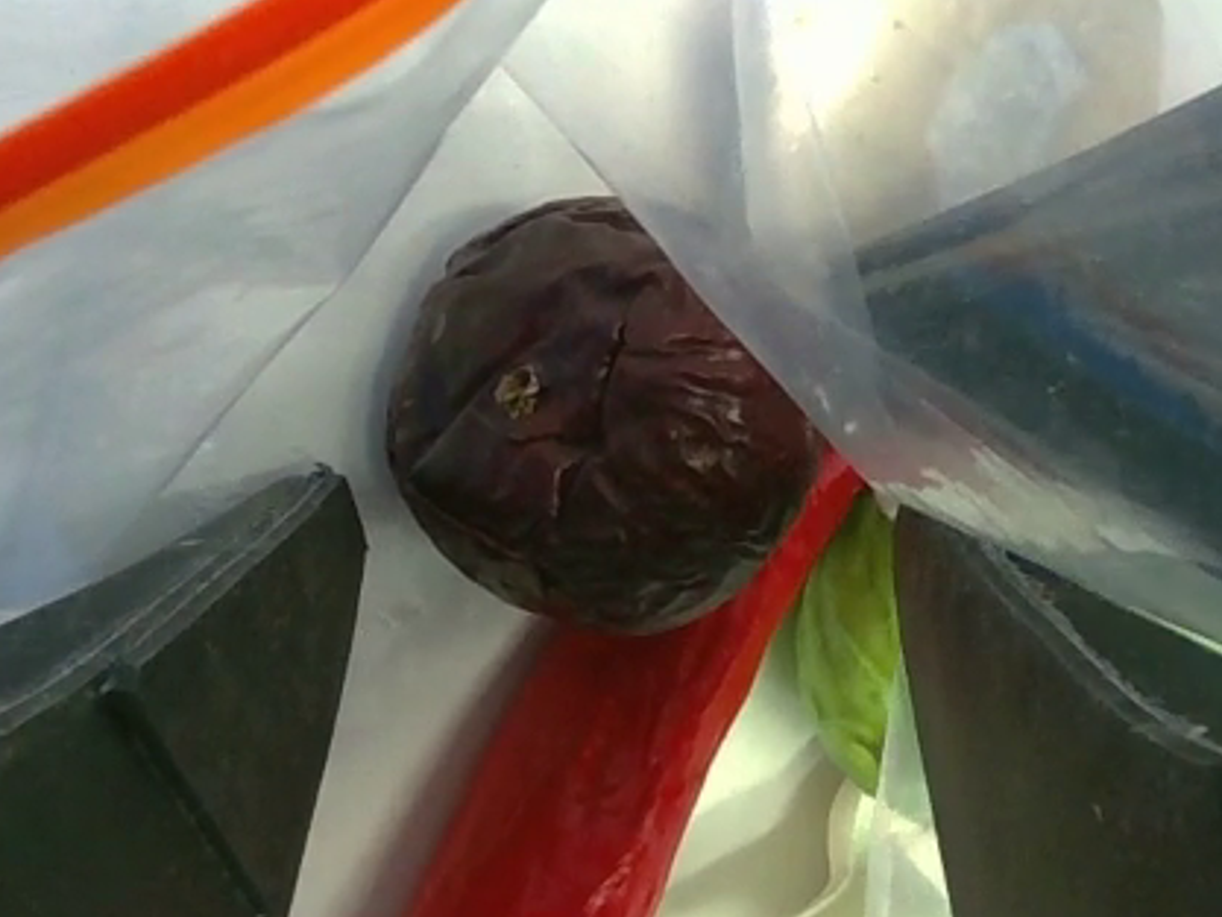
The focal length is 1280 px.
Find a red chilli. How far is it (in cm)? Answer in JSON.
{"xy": [572, 815], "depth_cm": 16.9}
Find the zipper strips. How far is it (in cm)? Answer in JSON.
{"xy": [136, 130], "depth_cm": 13.2}
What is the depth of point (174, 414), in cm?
13.9
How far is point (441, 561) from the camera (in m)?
0.169
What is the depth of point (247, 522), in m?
0.123
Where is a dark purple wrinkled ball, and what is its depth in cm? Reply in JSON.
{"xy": [596, 452], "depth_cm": 14.3}
